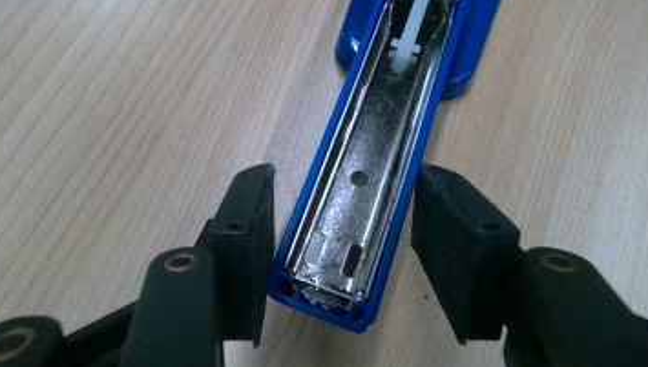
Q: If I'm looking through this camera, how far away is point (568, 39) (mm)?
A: 151
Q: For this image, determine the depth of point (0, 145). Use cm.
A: 13.7
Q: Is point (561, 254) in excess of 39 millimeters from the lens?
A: Yes.
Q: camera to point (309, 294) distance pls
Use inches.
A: 3.6
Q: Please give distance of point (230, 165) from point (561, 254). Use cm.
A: 9.9
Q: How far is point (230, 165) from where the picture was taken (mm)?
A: 135
